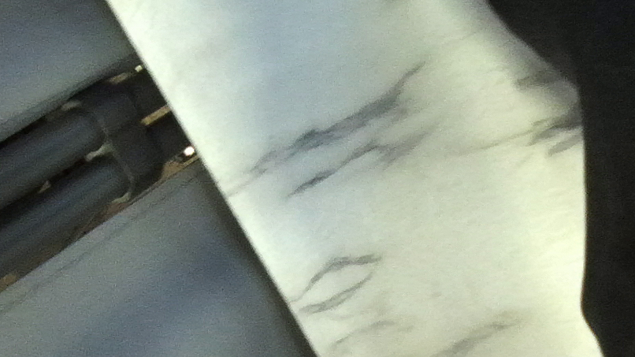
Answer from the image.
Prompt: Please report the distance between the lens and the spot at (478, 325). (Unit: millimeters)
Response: 352 millimeters.

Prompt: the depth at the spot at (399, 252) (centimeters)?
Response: 35.7 centimeters.

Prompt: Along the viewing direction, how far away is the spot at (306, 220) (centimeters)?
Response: 37.5 centimeters.

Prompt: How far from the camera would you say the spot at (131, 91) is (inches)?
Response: 15.4 inches.

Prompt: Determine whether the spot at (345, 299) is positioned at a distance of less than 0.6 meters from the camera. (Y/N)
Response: Y.

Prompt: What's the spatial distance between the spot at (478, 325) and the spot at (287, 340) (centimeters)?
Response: 11.4 centimeters.

